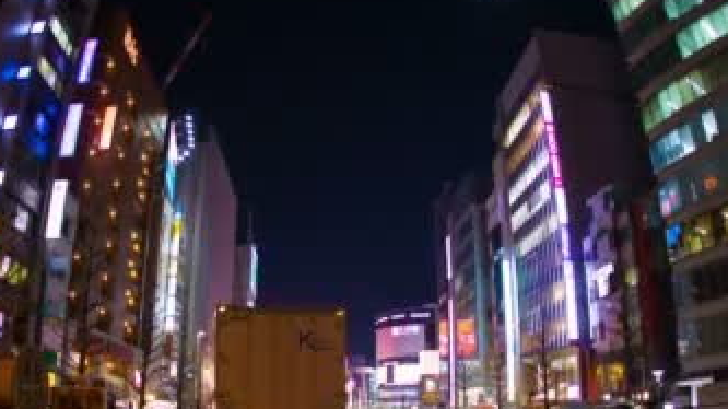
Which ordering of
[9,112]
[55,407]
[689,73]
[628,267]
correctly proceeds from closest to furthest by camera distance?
[55,407], [9,112], [689,73], [628,267]

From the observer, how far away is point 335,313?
746 inches

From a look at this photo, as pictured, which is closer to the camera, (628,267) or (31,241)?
(31,241)

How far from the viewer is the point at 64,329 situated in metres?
66.1

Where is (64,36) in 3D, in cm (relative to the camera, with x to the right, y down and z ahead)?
(-2593, -1453, 6758)

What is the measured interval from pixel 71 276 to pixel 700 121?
55082mm

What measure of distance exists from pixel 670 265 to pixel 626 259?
6.76 metres

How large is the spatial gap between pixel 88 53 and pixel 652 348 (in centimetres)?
5929

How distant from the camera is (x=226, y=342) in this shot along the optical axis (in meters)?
18.3

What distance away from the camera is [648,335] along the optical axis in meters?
72.9

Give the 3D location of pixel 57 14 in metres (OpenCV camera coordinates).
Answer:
(-25.97, -16.09, 66.26)

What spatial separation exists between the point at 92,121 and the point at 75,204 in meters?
9.12

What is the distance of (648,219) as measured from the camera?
250 feet

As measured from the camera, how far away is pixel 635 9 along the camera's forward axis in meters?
73.2

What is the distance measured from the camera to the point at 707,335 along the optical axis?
207 ft

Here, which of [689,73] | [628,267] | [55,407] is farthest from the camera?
[628,267]

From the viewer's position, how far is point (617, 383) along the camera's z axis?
261 feet

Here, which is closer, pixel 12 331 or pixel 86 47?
pixel 12 331

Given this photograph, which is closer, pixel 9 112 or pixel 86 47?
pixel 9 112

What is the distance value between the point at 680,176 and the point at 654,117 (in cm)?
667

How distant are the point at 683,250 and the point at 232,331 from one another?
56.2 m

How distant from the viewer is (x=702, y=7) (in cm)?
6413

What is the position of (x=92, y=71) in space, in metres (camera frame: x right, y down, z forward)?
(-26.07, -12.78, 75.08)
